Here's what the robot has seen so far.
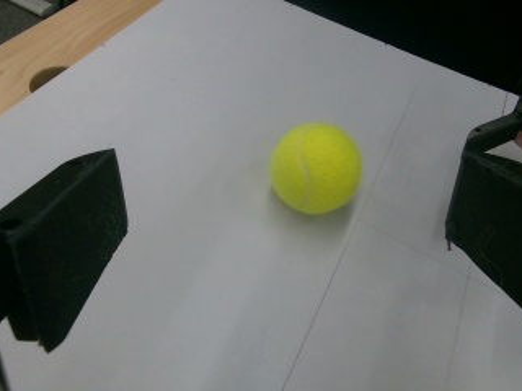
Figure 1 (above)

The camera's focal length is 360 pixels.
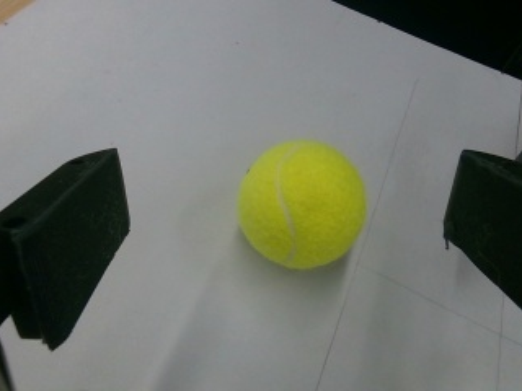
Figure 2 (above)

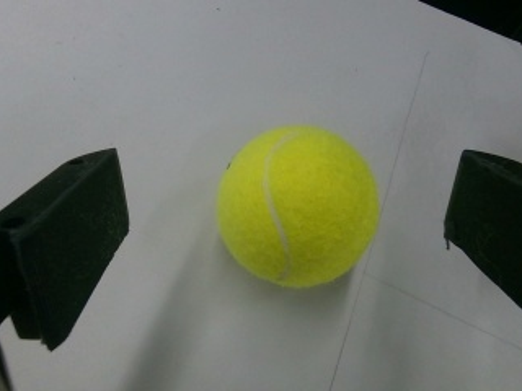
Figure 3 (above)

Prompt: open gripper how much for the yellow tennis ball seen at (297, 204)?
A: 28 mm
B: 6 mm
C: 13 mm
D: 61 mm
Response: D

